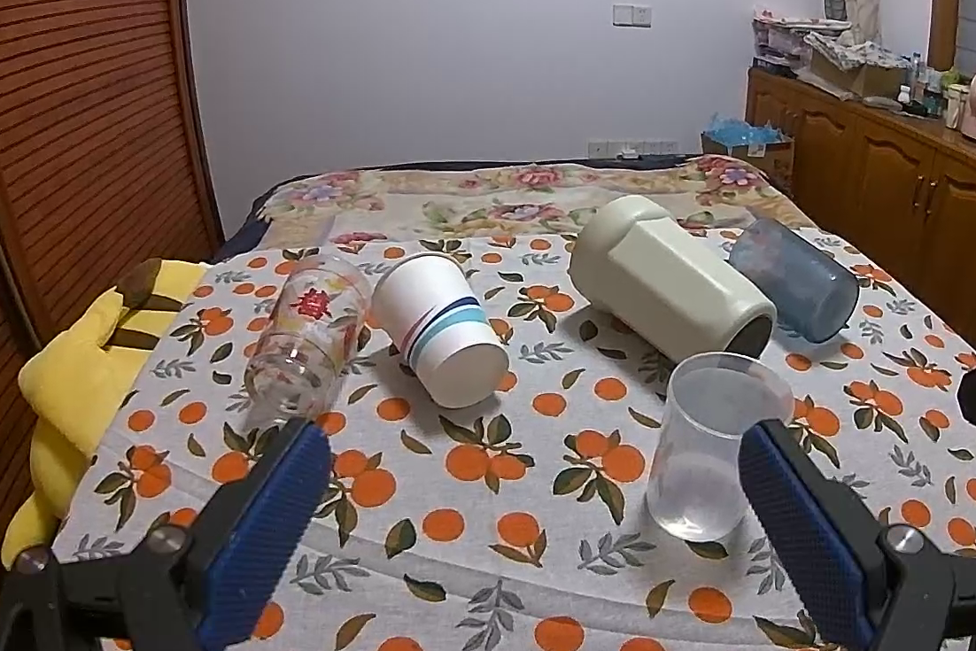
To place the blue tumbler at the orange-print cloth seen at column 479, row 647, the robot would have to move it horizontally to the left in the image.
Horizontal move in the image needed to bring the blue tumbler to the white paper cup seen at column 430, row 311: left.
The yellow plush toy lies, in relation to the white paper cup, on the left side of it in the image.
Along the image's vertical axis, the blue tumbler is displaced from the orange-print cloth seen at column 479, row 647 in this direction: up.
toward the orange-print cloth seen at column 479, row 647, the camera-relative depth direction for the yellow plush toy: closer
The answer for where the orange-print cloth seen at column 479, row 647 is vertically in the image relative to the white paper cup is down.
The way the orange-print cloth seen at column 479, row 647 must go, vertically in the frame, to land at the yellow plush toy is up.
